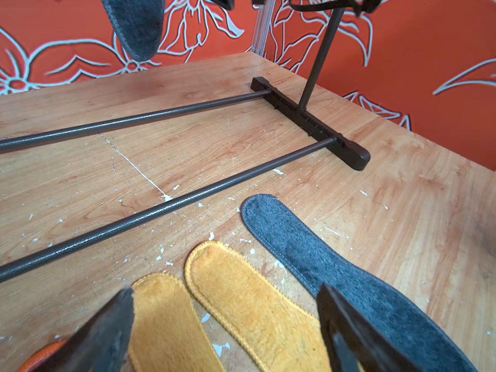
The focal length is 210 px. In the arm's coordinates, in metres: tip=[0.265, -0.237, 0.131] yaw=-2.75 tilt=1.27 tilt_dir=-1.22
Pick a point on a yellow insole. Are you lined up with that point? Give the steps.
Yellow insole: at (275, 329)
Where the gripper would land, going straight down: (203, 347)
Gap right in the picture ≈ 0.064 m
Gap up in the picture ≈ 0.013 m
Picture right, in the arm's axes = (cos(yaw), sin(yaw)) = (cos(-2.75), sin(-2.75)) = (-0.924, -0.382)
Picture up, in the arm's axes = (-sin(yaw), cos(yaw)) = (0.382, -0.924)
Move = gap right × picture right + gap up × picture up = 0.064 × (-0.924, -0.382) + 0.013 × (0.382, -0.924) = (-0.054, -0.036) m
Goal = tip + move = (0.265, -0.237) + (-0.054, -0.036) = (0.211, -0.273) m
Length of the move = √((-0.054)² + (-0.036)²) = 0.065 m
Lined up (within 0.02 m)? 0.065 ≥ 0.02, so no
